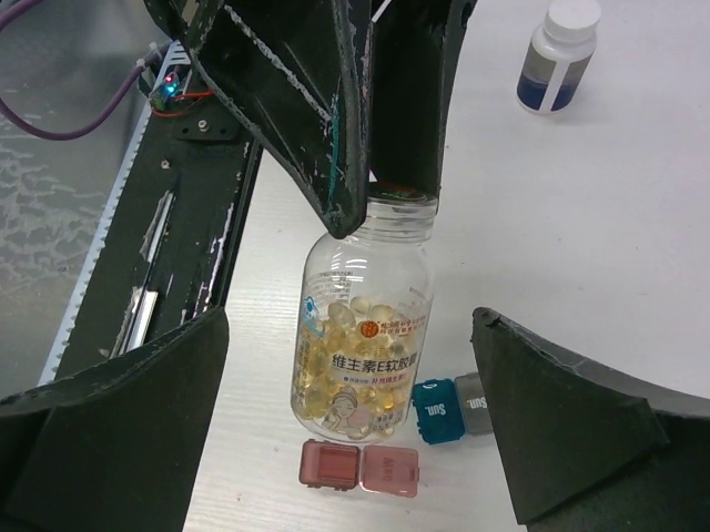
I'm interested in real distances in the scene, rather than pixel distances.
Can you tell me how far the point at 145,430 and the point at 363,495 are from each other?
0.784 feet

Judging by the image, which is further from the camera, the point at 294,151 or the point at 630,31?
the point at 630,31

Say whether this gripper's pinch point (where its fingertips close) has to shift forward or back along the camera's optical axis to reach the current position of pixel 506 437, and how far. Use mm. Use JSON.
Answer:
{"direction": "back", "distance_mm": 32}

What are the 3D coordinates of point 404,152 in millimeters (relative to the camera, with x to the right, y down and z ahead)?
(18, -41, 155)

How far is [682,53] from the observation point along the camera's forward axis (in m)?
0.407

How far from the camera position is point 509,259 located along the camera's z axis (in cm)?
34.5

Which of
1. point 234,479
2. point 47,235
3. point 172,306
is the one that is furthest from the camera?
point 47,235

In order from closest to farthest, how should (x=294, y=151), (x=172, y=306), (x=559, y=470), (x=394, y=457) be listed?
(x=559, y=470), (x=294, y=151), (x=394, y=457), (x=172, y=306)

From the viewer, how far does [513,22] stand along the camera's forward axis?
446mm

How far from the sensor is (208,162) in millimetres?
414

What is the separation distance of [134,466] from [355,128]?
10.0 cm

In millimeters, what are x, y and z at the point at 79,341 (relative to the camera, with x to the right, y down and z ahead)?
(-227, 61, 354)

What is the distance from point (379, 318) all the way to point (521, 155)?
0.299 meters

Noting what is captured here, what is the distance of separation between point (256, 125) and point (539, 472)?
12.8 cm

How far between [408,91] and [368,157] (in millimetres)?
36

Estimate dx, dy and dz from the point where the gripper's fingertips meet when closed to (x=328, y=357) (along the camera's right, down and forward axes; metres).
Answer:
(-0.007, 0.015, 0.002)

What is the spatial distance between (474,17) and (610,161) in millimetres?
215

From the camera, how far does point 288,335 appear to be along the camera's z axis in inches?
13.47

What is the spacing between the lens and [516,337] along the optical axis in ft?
0.372

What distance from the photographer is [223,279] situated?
0.368 meters

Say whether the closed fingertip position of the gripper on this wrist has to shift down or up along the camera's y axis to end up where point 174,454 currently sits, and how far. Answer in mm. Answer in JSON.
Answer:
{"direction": "down", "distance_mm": 29}

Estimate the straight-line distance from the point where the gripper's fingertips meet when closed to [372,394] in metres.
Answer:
0.030

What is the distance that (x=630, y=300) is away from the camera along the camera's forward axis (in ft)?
1.057

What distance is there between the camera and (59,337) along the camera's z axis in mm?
358

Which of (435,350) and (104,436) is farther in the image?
(435,350)

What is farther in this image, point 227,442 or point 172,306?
point 172,306

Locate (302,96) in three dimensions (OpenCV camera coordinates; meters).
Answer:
(-0.017, -0.054, 0.138)
